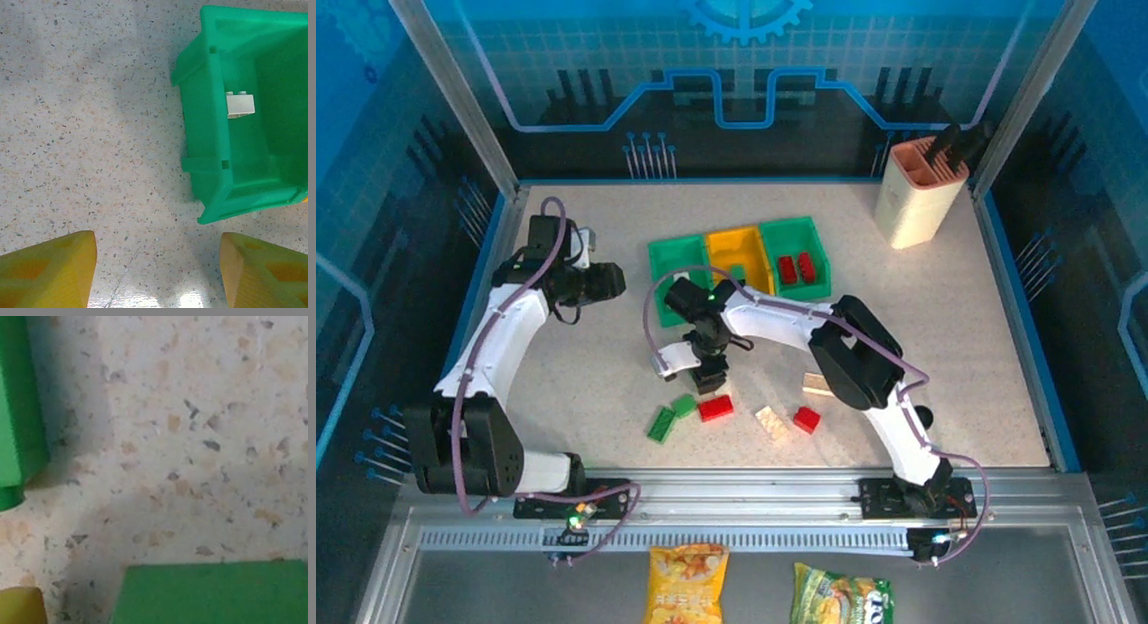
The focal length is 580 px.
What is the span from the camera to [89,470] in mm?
103

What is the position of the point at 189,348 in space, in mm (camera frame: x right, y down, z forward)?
(6, -21, 97)

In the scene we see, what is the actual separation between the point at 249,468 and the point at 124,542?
0.085ft

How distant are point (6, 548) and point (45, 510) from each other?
1.0 cm

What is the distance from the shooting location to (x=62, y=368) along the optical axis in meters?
0.099

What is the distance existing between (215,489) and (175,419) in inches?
0.55

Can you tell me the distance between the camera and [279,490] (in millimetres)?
101

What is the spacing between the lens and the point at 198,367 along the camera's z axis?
0.320 ft

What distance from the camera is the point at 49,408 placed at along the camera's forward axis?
10.1 centimetres

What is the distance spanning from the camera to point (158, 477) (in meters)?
0.102

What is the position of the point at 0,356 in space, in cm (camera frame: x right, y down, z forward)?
(-2.3, -1.7, 8.5)

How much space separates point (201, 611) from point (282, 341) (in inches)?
1.80

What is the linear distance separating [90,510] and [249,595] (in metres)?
0.032

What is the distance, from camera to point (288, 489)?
0.332 ft

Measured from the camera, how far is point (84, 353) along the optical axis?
0.098 metres

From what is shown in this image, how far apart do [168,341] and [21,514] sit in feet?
0.132

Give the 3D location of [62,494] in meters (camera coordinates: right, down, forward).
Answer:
(-0.016, 0.004, 0.104)

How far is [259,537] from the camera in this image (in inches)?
4.07
